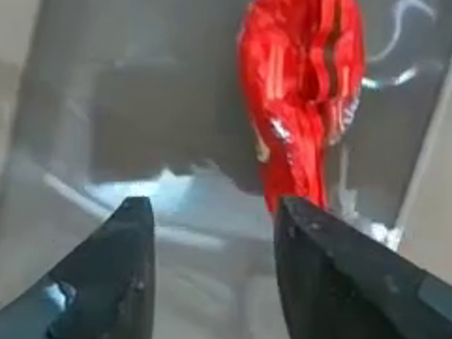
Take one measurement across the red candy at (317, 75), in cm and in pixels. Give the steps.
Real size ≈ 3.2 cm
Edges: (242, 81), (362, 73)
Size in the image = √((362 − 242)² + (81 − 73)²) = 120 px
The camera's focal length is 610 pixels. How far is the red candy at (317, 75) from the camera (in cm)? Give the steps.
Depth = focal length × real size / size in the image = 610 × 3.2 / 120 = 16.3 cm
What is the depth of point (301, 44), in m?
0.156
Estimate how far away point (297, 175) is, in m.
0.155
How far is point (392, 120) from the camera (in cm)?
17.9
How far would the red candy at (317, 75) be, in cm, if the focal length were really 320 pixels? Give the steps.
Depth = focal length × real size / size in the image = 320 × 3.2 / 120 = 8.5 cm
